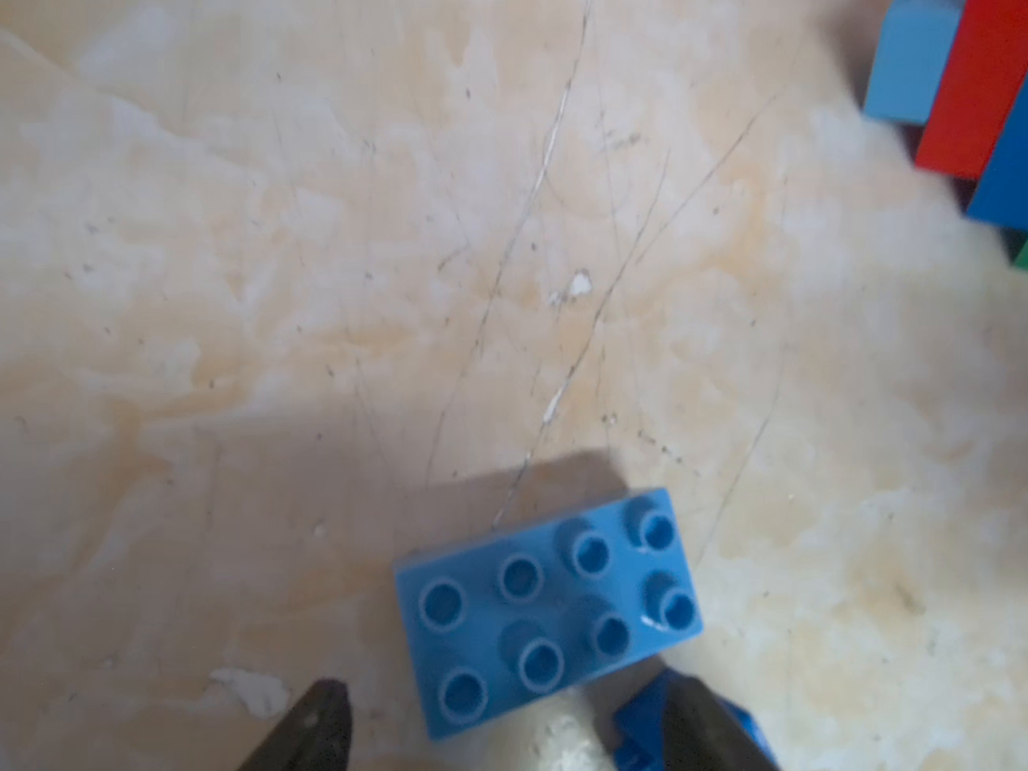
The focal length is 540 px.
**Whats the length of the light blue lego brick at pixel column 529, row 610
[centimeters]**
About 6.2 cm, I think.

